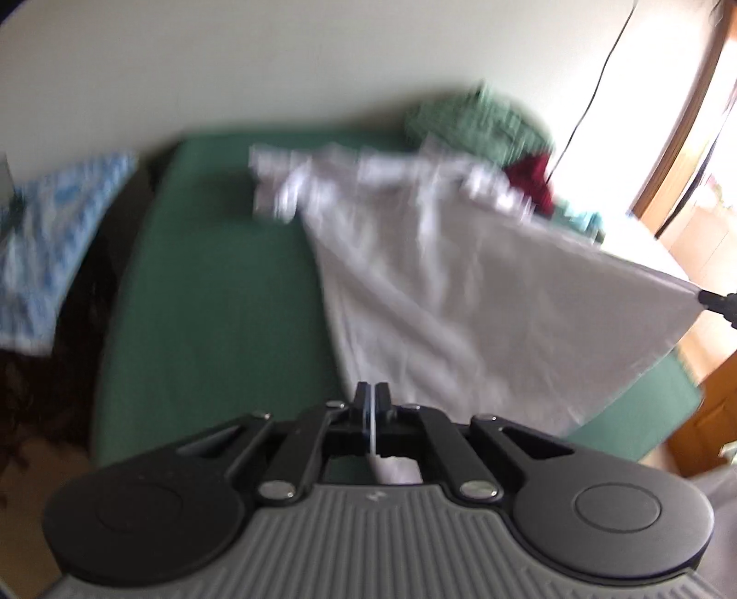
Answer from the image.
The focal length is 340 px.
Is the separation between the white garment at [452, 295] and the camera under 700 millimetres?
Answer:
yes
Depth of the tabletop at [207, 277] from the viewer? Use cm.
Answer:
It's roughly 33.7 centimetres from the lens.
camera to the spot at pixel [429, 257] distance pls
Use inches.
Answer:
Close to 16.0 inches.
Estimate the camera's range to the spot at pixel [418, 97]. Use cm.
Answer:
Looks like 68.4 centimetres.
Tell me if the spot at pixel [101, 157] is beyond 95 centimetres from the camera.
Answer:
no
